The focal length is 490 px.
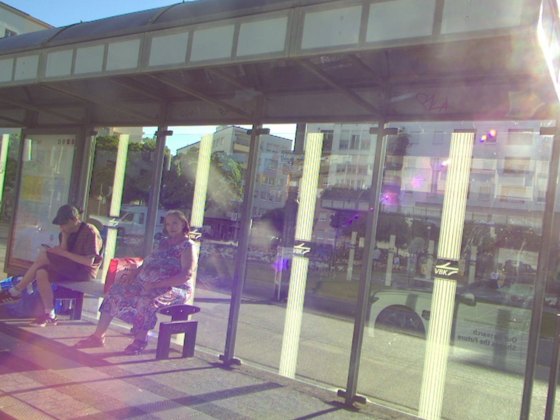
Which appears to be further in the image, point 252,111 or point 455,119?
point 252,111

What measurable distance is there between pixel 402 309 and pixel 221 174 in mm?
63445

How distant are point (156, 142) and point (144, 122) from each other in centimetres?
48

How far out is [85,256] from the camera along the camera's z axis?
548cm

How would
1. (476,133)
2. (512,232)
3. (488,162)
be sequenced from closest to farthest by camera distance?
(476,133), (512,232), (488,162)

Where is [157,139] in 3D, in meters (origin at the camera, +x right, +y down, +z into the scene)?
(-1.29, -0.71, 5.43)

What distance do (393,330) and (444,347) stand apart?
1.49 meters

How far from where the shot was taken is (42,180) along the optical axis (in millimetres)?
6496

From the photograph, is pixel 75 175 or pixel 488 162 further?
pixel 488 162

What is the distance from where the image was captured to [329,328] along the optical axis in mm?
8536

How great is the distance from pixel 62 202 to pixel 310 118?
360 cm

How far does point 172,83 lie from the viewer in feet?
12.6

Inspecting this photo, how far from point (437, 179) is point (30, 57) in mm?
52040

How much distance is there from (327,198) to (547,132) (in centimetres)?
3067

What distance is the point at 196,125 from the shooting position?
5.15m

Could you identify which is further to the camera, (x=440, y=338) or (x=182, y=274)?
(x=440, y=338)

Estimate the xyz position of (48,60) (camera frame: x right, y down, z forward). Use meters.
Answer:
(-1.92, -1.19, 4.37)

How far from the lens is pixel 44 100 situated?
6702 mm

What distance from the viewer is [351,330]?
8.75 m

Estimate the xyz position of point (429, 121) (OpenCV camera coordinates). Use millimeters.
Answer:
(1150, -648, 3733)

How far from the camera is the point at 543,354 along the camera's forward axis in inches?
339

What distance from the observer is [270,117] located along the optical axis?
4677 millimetres

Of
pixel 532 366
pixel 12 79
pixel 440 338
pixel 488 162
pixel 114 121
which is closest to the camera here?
pixel 12 79
